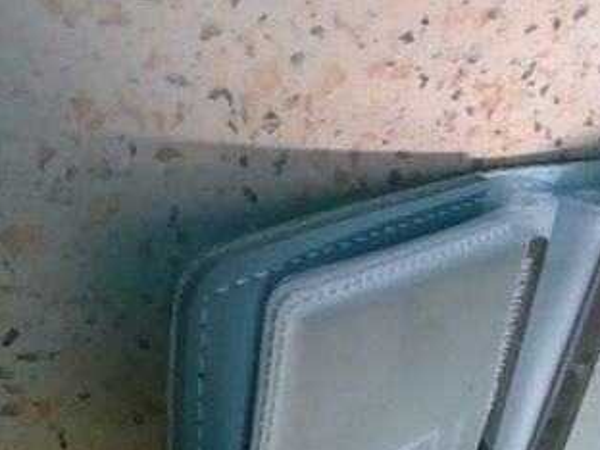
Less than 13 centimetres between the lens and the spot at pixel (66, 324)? yes
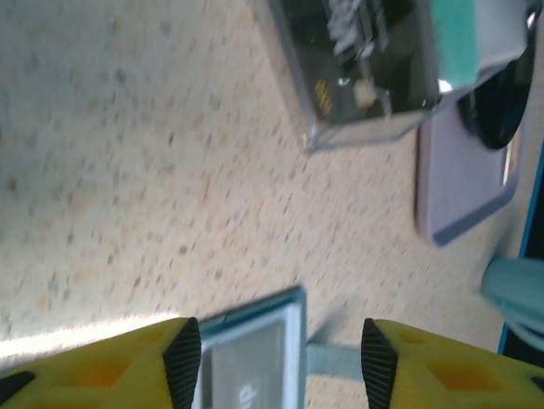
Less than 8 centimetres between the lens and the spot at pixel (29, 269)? no
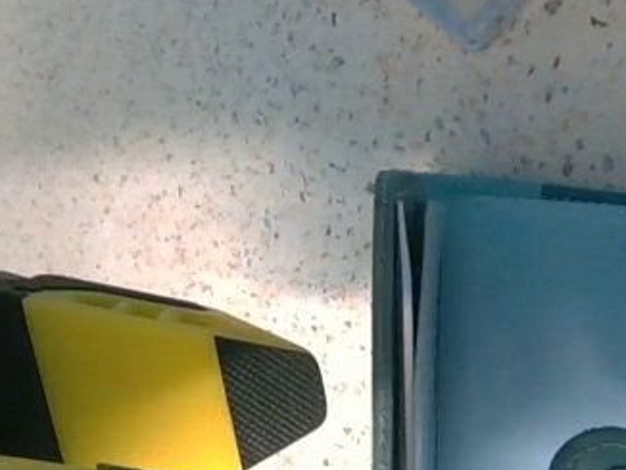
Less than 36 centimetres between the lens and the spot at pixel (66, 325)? yes
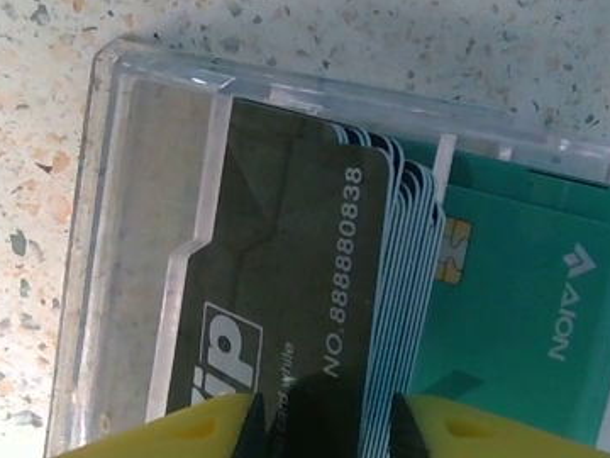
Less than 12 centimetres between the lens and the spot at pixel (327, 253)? yes
